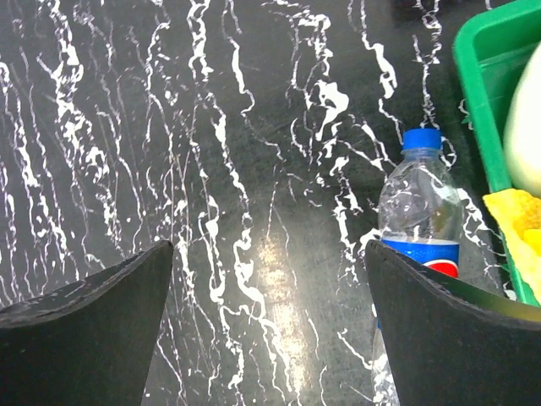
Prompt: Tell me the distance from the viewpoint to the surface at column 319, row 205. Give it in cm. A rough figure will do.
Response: about 33 cm

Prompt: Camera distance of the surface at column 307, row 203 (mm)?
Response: about 338 mm

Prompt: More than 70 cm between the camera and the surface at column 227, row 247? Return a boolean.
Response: false

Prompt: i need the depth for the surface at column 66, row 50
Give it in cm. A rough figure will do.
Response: about 44 cm

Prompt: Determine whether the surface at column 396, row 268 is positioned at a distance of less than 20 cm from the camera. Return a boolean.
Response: true

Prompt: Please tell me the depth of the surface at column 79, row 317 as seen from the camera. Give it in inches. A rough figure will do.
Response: about 3 in

